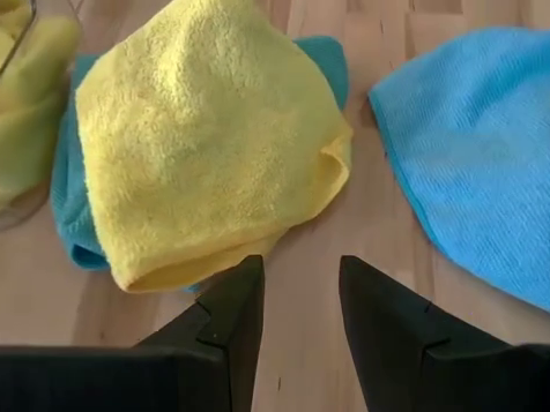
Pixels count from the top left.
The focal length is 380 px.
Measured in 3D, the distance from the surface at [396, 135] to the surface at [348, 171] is 53 millimetres.
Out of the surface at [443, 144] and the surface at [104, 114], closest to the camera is the surface at [104, 114].
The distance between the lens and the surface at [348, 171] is 205 millimetres.
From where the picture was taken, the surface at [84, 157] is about 182 millimetres away.
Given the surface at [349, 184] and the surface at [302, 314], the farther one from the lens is the surface at [349, 184].
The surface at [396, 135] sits 235 millimetres from the camera.
